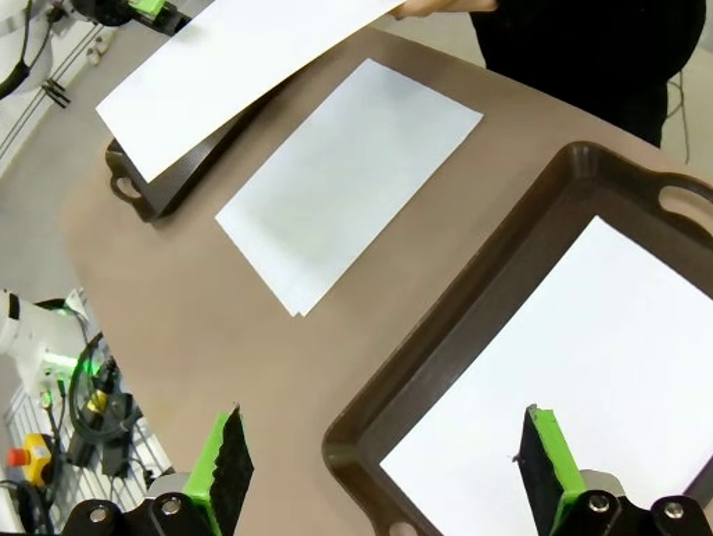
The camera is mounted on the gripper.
<question>which one closer to camera, pixel column 316, row 461 or pixel column 298, row 195?</question>
<answer>pixel column 316, row 461</answer>
<question>What's the camera depth reading for pixel column 515, row 372? (in centimetres)</question>
<answer>It's about 40 cm away.</answer>
<question>Please determine whether pixel column 25, row 232 is closer to the camera than pixel column 340, row 356. Return a boolean.</question>
<answer>False</answer>
<question>camera to pixel column 43, row 153 distance pls
(in centimetres)</question>
<answer>Estimated at 338 cm.</answer>
<question>Distance of pixel column 679, row 175 from the lens? (in centimetres)</question>
<answer>The camera is 37 cm from pixel column 679, row 175.</answer>
